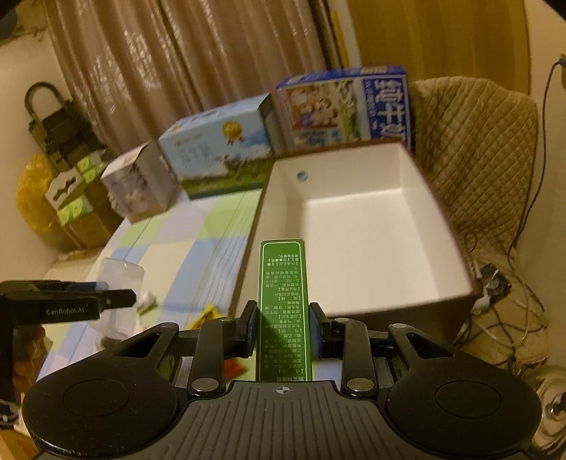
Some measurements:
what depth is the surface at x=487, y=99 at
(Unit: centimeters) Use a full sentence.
Measured from the camera, the surface at x=487, y=99 is 42.2 centimeters away.
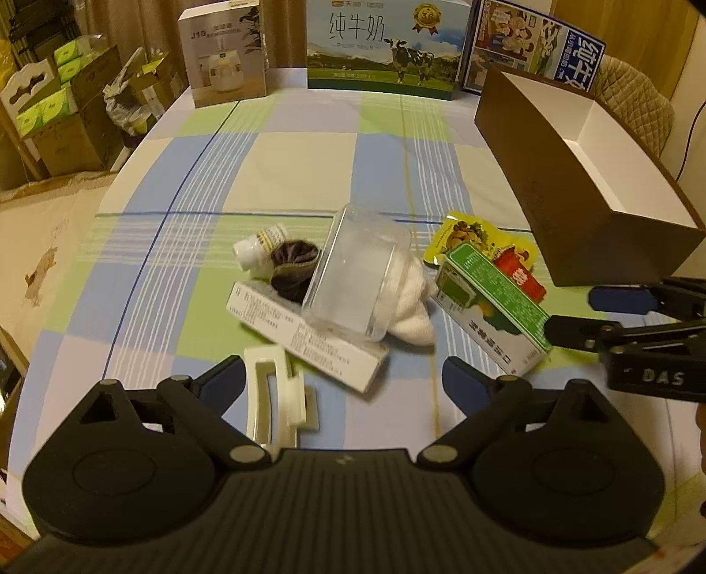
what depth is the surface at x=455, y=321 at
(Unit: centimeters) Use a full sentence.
Measured from the camera, the surface at x=455, y=321 is 28.3 centimeters away.
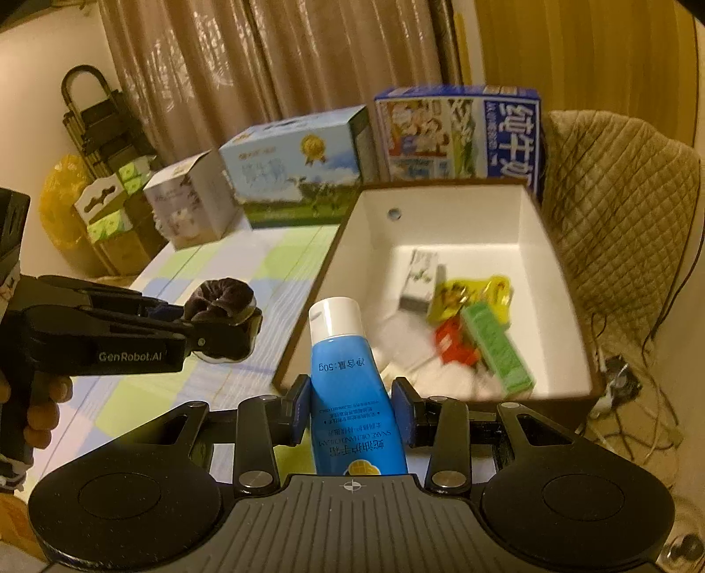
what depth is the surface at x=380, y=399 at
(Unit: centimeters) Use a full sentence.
Measured from the camera, the surface at x=380, y=399 is 12.7 centimeters away.
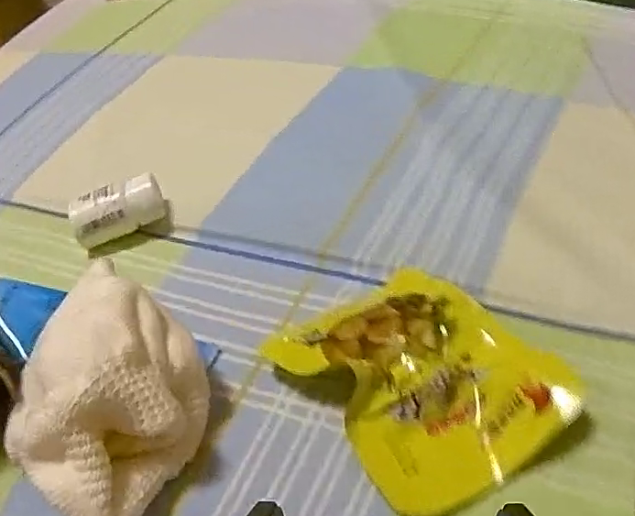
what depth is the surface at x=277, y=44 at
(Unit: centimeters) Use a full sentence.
Measured from the camera, the surface at x=277, y=44 is 48.0 centimeters away.
